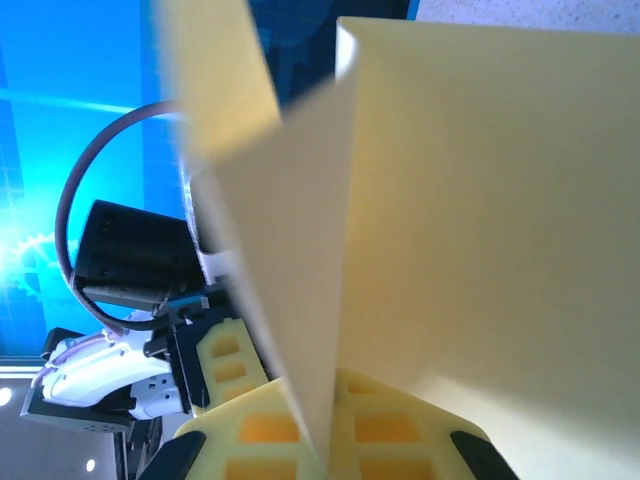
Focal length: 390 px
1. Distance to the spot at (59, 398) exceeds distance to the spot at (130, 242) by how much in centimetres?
How much farther the spot at (59, 398) is than the spot at (130, 242) from the camera: 14.3 cm.
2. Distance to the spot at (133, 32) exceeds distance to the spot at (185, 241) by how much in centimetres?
How much farther the spot at (133, 32) is than the spot at (185, 241) from the camera: 34.9 cm.
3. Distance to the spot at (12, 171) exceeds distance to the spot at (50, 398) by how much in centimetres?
How much farther the spot at (12, 171) is than the spot at (50, 398) from the camera: 30.4 cm.
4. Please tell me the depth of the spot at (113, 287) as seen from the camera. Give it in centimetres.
The camera is separated from the spot at (113, 287) by 22.2 cm.
